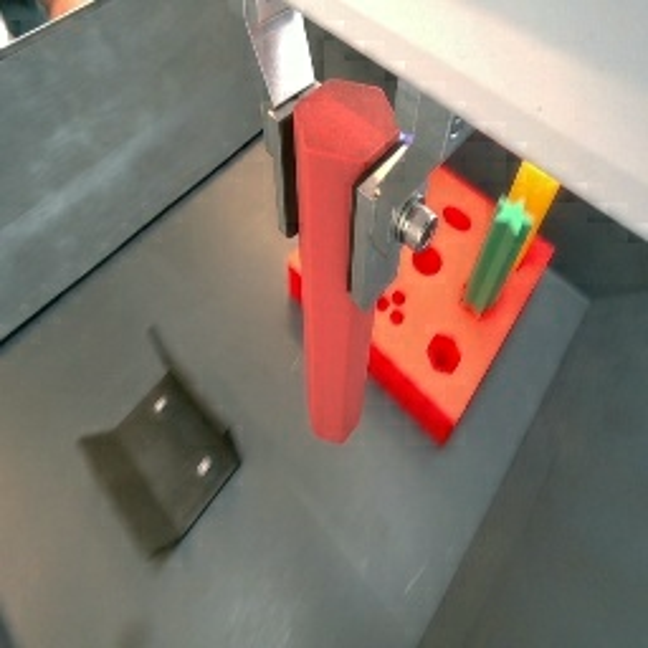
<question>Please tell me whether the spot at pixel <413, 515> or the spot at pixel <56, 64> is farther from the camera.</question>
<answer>Measured from the camera, the farther of the spot at pixel <413, 515> and the spot at pixel <56, 64> is the spot at pixel <56, 64>.</answer>
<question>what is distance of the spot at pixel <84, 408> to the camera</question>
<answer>Along the camera's viewing axis, the spot at pixel <84, 408> is 0.436 meters out.</answer>
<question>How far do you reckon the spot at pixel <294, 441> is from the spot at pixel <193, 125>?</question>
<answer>Measured point to point, the spot at pixel <294, 441> and the spot at pixel <193, 125> are 0.381 meters apart.</answer>
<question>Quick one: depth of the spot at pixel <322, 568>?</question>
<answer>Along the camera's viewing axis, the spot at pixel <322, 568> is 0.373 meters out.</answer>
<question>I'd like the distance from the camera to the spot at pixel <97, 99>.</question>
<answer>Judging by eye, the spot at pixel <97, 99> is 0.510 meters from the camera.</answer>
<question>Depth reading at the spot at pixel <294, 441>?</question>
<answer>The camera sees the spot at pixel <294, 441> at a depth of 0.424 meters.</answer>
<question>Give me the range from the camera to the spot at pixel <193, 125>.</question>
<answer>From the lens, the spot at pixel <193, 125> is about 0.574 meters away.</answer>
